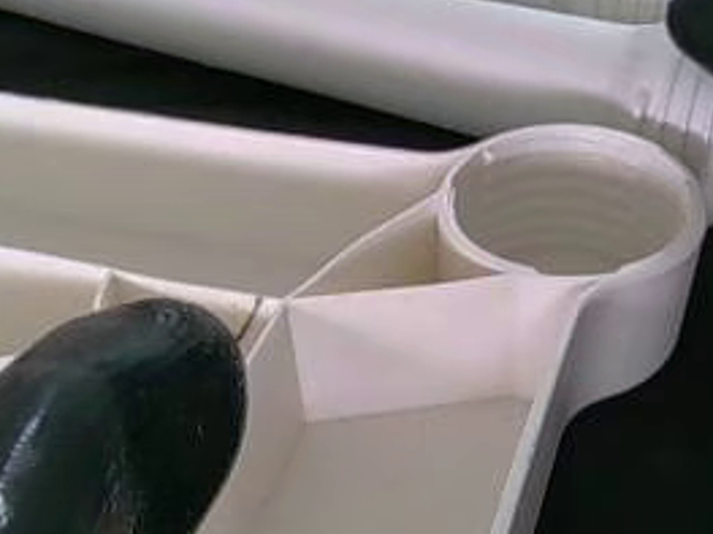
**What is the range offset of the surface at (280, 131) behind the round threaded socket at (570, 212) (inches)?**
2.6 inches

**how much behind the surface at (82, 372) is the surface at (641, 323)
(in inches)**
5.5 inches

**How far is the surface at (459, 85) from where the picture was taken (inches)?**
11.4 inches

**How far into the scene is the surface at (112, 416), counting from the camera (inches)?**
3.0 inches

